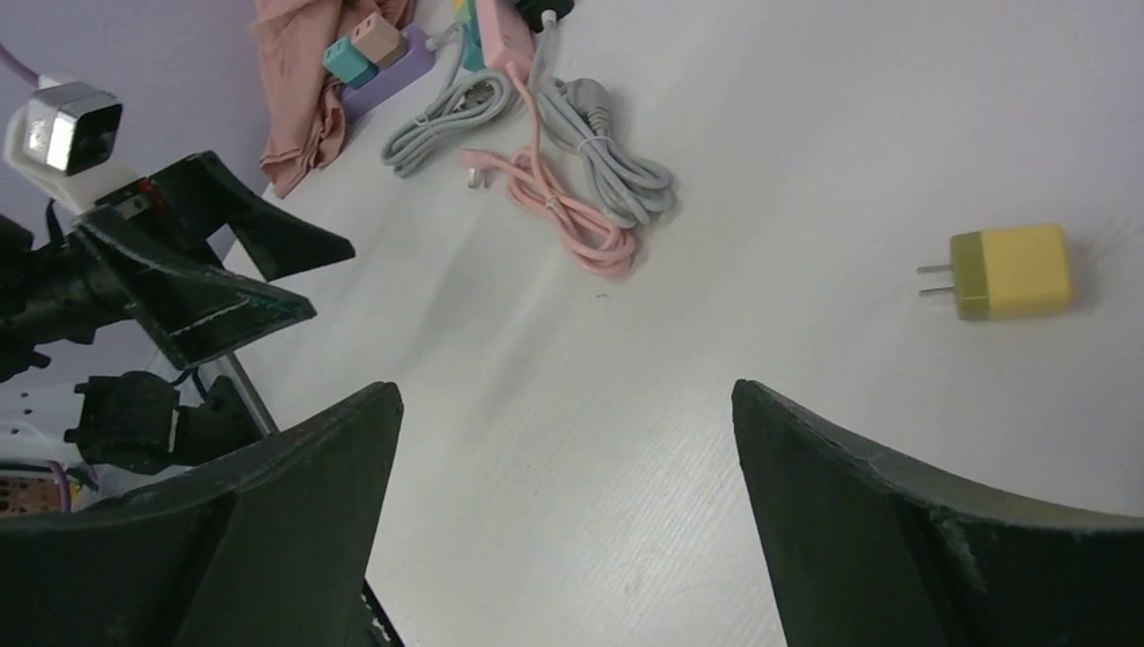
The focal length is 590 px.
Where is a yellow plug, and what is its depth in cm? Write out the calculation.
Position in the image: (1007, 266)
Edge pixels: (990, 231), (999, 318)
Apparent size = √((999 - 990)² + (318 - 231)²) = 87 px
True size ≈ 4.3 cm
Depth = focal length × true size / apparent size = 590 × 4.3 / 87 = 29.2 cm
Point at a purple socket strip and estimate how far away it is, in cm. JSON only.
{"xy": [406, 70], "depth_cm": 66.8}
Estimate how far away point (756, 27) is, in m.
0.437
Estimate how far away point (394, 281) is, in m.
0.587
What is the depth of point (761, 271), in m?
0.376
